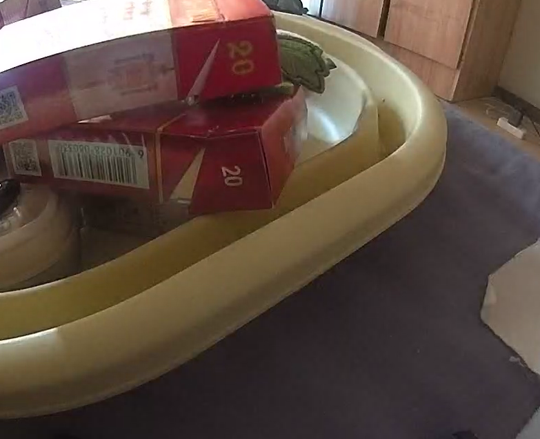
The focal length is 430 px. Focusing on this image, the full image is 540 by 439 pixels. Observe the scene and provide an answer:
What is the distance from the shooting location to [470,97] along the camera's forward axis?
1.56 metres

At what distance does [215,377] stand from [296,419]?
2.7 centimetres

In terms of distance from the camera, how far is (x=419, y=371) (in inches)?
4.65

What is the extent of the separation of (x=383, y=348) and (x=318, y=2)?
185.1cm

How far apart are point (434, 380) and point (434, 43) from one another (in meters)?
1.58

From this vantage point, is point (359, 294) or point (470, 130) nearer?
point (359, 294)

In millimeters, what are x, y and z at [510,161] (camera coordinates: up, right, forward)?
(39, 133, 216)

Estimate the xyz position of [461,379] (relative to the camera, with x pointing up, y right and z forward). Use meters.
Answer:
(-0.045, 0.059, 0.115)

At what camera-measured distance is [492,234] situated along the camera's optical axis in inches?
6.54

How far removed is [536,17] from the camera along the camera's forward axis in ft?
4.46

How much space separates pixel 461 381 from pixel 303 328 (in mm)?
53

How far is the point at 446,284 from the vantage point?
0.475 ft

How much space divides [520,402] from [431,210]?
0.09 m

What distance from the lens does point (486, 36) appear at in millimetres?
1372

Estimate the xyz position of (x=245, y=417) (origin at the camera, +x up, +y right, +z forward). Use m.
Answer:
(-0.053, -0.007, 0.108)

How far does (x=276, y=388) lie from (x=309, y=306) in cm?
3.2

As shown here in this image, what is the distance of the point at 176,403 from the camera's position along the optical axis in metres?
0.11

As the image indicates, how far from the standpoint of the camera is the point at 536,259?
155mm

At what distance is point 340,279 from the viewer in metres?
0.15

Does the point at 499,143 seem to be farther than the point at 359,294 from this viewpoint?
Yes

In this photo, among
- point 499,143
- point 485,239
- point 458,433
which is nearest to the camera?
point 458,433

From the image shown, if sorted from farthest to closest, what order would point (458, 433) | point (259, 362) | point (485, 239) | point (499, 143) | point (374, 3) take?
point (374, 3)
point (499, 143)
point (485, 239)
point (259, 362)
point (458, 433)

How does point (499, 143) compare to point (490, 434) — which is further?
point (499, 143)
